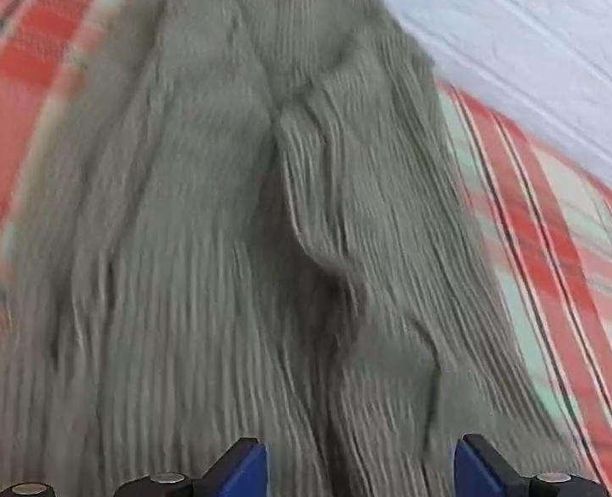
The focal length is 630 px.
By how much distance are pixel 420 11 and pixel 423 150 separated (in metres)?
0.262

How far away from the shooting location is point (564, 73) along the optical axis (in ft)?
2.064

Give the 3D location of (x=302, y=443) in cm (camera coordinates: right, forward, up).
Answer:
(-0.2, 19.6, -6.2)

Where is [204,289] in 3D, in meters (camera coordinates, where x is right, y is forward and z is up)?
(-0.035, 0.217, -0.014)

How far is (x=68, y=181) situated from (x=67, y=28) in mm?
148

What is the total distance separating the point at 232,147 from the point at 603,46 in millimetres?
509

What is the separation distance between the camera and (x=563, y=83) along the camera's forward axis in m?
0.640

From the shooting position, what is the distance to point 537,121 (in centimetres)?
67.3

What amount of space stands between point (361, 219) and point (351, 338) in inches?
2.70

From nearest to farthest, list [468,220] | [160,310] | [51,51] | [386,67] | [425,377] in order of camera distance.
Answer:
[160,310] → [425,377] → [51,51] → [468,220] → [386,67]

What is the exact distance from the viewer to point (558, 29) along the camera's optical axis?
59.1 cm

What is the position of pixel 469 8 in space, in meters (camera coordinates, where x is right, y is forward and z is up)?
(0.155, 0.576, 0.238)

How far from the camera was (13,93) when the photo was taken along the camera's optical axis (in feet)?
0.891

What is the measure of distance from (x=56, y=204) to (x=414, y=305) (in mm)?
159

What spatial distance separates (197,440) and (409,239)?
172mm

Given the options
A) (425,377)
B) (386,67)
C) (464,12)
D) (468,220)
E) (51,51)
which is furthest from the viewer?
(464,12)

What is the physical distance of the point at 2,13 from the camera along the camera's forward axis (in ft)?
0.994

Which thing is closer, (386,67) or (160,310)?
(160,310)

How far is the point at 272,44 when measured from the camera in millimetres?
415

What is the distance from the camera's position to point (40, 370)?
0.171m

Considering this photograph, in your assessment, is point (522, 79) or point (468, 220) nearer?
point (468, 220)

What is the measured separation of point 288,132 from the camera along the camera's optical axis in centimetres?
30.0

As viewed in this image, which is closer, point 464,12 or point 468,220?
point 468,220
